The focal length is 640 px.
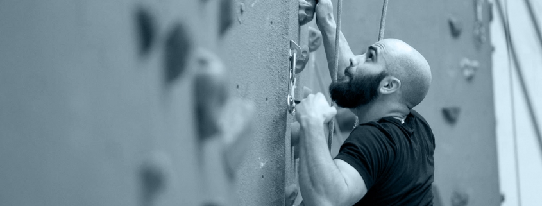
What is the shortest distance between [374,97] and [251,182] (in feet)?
1.15

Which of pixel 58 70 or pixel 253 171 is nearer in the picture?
pixel 58 70

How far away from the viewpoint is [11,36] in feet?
1.72

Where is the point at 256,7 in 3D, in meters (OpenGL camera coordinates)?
(-0.03, 0.18, -1.18)

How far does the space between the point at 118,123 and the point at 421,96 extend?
851 millimetres

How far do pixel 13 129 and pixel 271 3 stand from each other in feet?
2.62

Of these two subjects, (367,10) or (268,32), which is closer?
(268,32)

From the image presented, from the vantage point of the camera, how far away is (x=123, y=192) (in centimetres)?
67

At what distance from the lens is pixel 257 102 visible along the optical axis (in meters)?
1.18

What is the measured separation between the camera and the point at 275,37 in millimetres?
1298

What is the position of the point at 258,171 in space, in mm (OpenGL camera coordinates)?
(-23, -127, -1197)

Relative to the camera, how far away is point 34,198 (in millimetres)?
551

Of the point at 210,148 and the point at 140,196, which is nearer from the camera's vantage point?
the point at 140,196

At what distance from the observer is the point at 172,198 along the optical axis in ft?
2.59

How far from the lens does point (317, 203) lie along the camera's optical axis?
3.61 ft

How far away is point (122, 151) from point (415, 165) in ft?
2.36

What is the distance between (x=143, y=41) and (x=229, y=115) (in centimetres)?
32

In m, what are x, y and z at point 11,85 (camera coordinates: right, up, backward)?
(-0.21, 0.01, -0.53)

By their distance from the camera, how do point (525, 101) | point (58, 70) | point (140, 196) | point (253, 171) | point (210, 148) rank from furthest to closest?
point (525, 101), point (253, 171), point (210, 148), point (140, 196), point (58, 70)

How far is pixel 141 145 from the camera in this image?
719 millimetres

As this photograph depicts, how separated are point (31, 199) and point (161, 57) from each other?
261 millimetres

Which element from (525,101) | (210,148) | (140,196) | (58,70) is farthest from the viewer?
(525,101)

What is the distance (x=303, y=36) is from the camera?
1751mm
